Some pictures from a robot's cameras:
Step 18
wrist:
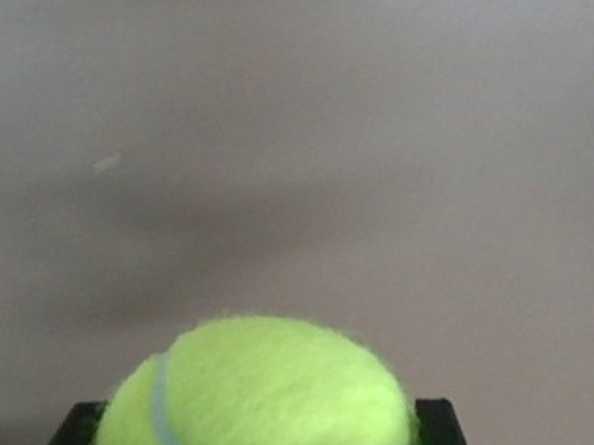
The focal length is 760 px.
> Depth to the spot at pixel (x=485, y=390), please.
0.36 m
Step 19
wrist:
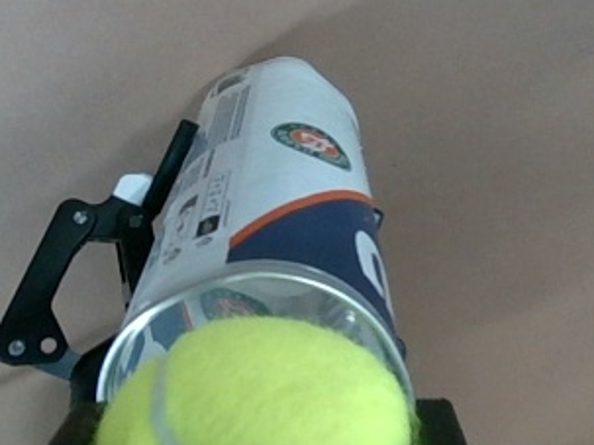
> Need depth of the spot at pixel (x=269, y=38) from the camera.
0.35 m
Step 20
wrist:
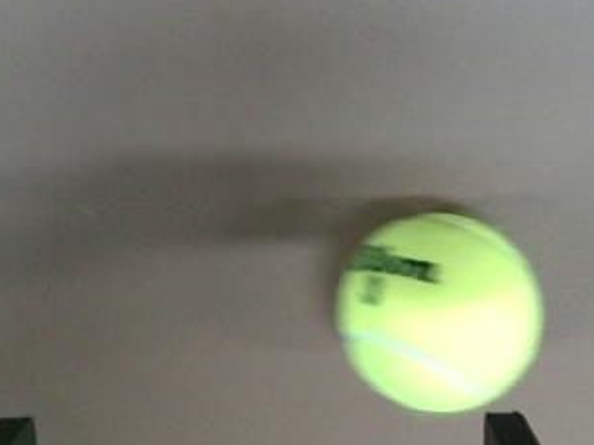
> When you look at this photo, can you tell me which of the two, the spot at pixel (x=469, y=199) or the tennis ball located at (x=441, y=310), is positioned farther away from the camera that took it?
the spot at pixel (x=469, y=199)
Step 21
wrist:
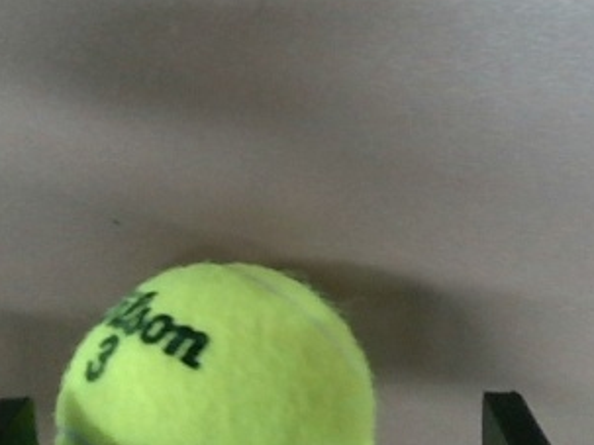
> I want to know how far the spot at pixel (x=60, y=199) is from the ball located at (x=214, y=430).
0.08 m
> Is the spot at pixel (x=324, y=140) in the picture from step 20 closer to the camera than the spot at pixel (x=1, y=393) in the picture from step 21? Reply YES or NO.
NO
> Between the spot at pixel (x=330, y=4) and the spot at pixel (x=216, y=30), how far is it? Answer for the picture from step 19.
0.05 m
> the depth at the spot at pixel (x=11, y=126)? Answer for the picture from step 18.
0.32 m
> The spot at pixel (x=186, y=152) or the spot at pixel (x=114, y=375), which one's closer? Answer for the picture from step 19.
the spot at pixel (x=114, y=375)
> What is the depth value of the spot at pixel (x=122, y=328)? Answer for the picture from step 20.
0.32 m
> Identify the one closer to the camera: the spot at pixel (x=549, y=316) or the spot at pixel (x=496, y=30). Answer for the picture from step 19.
the spot at pixel (x=496, y=30)
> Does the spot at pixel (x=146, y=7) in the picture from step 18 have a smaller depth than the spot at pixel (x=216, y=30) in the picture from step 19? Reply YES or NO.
YES
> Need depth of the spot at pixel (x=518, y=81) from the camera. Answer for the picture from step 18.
0.31 m
